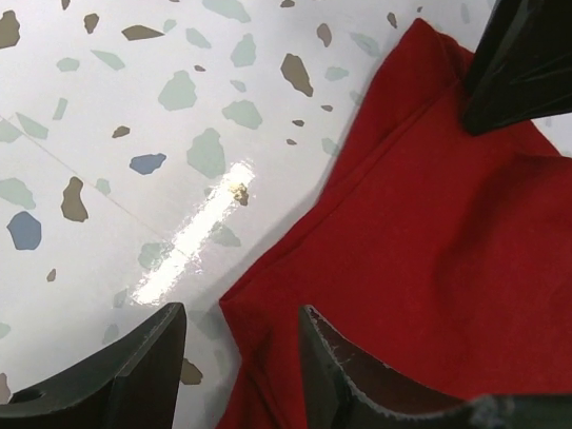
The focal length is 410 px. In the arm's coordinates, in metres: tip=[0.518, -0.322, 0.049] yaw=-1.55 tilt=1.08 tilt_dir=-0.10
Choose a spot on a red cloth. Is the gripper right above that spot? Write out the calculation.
Red cloth: pixel (441, 249)
Where the gripper would land: (227, 316)
Gap right in the picture ~ 0.108 m
Gap up in the picture ~ 0.035 m
Picture right, in the arm's axes = (cos(yaw), sin(yaw)) = (cos(-1.55), sin(-1.55)) = (0.021, -1.000)
Picture up, in the arm's axes = (-sin(yaw), cos(yaw)) = (1.000, 0.021)
Move = gap right * picture right + gap up * picture up = 0.108 * (0.021, -1.000) + 0.035 * (1.000, 0.021) = (0.037, -0.107) m
Goal = tip + move = (0.518, -0.322) + (0.037, -0.107) = (0.555, -0.429) m
Distance to move = sqrt(0.037**2 + (-0.107)**2) = 0.113 m
Lined up (within 0.02 m)? 0.113 >= 0.02, so no
